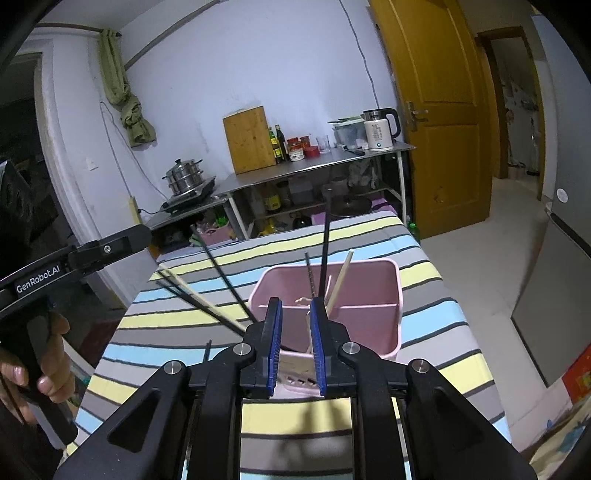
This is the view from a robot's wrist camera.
How far from the camera would you say the point at x=328, y=338 is? Answer in a sentence.
The point at x=328, y=338 appears at a camera distance of 0.085 metres.
distance from camera to the point at x=170, y=328? Tell me briefly.
The depth of the point at x=170, y=328 is 0.421 metres.
Which object, the point at x=365, y=300 or the point at x=343, y=84, has more distance to the camera? Answer in a sentence.
Comparing how far the point at x=365, y=300 and the point at x=343, y=84 are from the camera, the farther is the point at x=343, y=84.
What's the camera's distance to the point at x=306, y=217? Answer in a sentence.
The point at x=306, y=217 lies at roughly 1.616 metres from the camera.
Can you tell if the point at x=305, y=78 is closer to the camera than the point at x=363, y=232?
no
Between the point at x=305, y=78 and the point at x=363, y=232, what's the distance? Answer in a sentence.
Going straight from the point at x=305, y=78 to the point at x=363, y=232 covers 1.372 metres.
Distance of the point at x=328, y=338 relative to the point at x=343, y=84? Reply in plain English.
Straight-line distance, the point at x=343, y=84 to the point at x=328, y=338: 1.759 metres.
What's the straight distance from the point at x=170, y=328 over to the point at x=306, y=217? Answer in a sentence.
The point at x=306, y=217 lies at a distance from the point at x=170, y=328 of about 1.309 metres.
